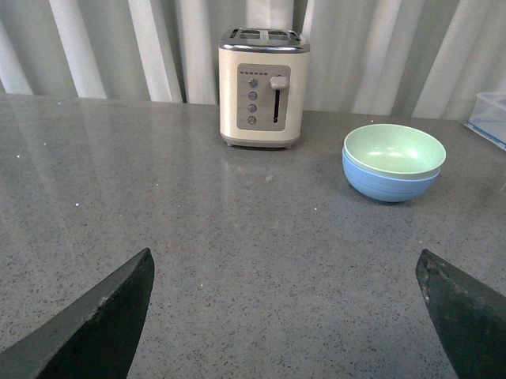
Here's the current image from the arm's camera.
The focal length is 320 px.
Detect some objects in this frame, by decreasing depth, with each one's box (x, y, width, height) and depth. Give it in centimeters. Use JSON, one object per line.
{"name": "white curtain", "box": [0, 0, 506, 121], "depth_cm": 71.3}
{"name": "clear plastic container", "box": [465, 92, 41, 58], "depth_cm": 67.6}
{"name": "green plastic bowl", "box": [344, 124, 102, 55], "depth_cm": 50.4}
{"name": "cream toaster", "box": [219, 28, 91, 120], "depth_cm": 49.3}
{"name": "blue plastic bowl", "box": [342, 148, 98, 54], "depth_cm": 41.8}

